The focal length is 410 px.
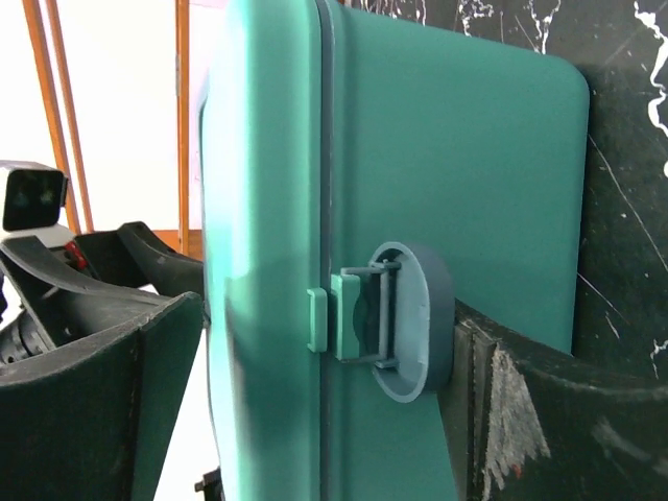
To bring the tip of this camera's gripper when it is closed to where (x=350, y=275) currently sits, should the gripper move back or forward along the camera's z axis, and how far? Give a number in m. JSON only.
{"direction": "back", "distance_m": 0.020}

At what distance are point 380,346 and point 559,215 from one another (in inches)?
3.85

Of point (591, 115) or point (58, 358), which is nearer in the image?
point (58, 358)

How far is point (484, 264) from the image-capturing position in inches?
6.14

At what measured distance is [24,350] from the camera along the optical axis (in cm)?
26.2

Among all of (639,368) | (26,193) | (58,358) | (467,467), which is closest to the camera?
(58,358)

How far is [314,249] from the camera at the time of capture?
0.134m

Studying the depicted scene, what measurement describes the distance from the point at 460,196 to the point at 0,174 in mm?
272

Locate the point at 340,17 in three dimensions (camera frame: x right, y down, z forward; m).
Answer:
(0.002, -0.078, 0.134)

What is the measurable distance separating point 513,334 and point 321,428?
0.074 meters

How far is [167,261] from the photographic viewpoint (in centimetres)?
30.4

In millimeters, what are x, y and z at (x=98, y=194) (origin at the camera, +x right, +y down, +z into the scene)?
(-407, -103, 702)

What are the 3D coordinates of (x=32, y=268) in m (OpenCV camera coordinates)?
(-0.163, 0.008, 0.219)

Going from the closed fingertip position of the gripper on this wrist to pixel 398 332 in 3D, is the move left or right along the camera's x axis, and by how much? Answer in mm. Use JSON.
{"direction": "right", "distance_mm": 28}

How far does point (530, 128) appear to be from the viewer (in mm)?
159

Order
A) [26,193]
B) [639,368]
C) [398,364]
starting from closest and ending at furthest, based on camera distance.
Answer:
[398,364] < [639,368] < [26,193]

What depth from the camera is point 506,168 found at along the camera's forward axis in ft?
0.511

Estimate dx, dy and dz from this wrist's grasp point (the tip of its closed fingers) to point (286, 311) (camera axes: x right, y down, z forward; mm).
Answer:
(-8, 2, -15)

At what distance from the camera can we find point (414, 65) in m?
0.141

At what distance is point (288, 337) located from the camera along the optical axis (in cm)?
13.5

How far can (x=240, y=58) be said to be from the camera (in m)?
0.126

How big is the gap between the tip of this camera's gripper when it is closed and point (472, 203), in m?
0.069

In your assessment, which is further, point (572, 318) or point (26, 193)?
point (26, 193)

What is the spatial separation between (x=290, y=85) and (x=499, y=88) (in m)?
0.081

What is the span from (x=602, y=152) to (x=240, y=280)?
16.0 centimetres

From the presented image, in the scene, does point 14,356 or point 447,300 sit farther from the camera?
point 14,356

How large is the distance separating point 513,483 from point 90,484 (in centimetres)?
8.4
